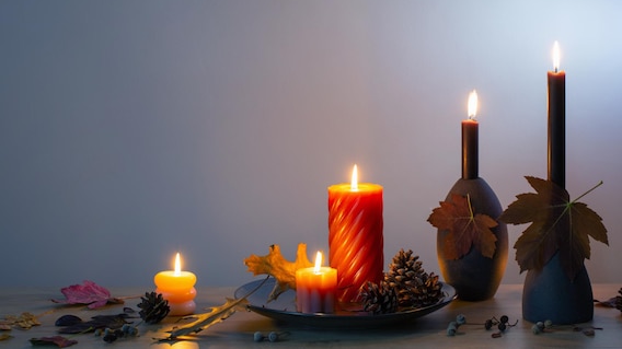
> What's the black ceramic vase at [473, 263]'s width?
0.09 m
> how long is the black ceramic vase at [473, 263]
0.16 m
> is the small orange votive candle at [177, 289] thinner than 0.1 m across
yep
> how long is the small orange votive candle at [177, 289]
0.08 m
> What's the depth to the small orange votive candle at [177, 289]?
1.65 m
